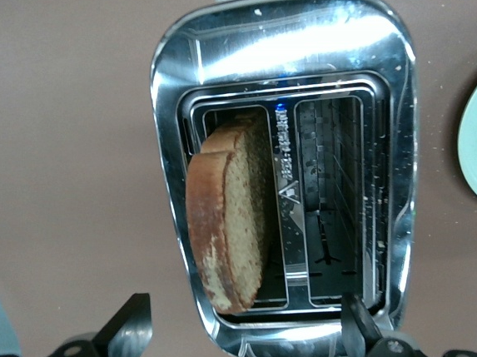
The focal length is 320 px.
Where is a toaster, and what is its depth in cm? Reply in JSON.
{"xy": [317, 57], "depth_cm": 16.7}
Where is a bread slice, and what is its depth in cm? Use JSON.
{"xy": [230, 195], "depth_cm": 16.3}
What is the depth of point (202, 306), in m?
0.23
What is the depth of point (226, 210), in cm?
15.8
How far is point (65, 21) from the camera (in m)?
0.34
